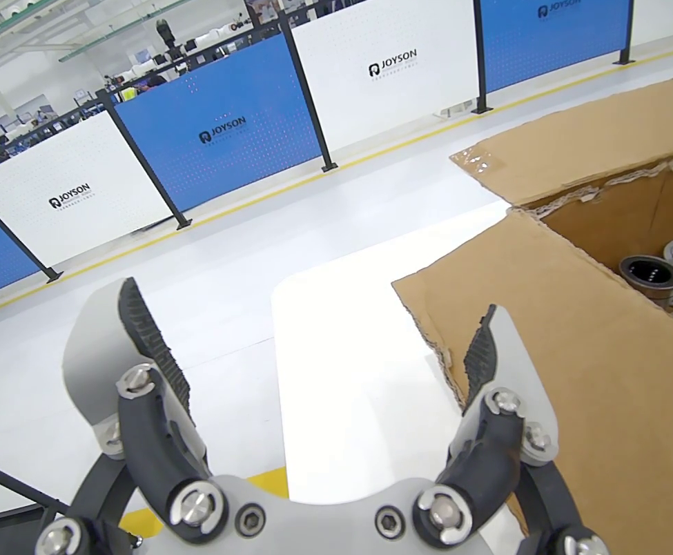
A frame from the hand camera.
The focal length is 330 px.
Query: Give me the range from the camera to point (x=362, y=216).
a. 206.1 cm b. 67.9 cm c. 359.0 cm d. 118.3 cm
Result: a.
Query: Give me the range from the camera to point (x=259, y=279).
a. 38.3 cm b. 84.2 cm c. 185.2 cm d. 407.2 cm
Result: c.
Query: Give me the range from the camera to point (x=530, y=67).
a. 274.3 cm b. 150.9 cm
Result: a.
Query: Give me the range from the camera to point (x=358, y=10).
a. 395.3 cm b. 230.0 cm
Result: b.
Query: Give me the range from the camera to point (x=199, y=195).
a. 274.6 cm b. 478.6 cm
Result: a.
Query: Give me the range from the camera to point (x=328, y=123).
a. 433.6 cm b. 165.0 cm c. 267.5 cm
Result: c.
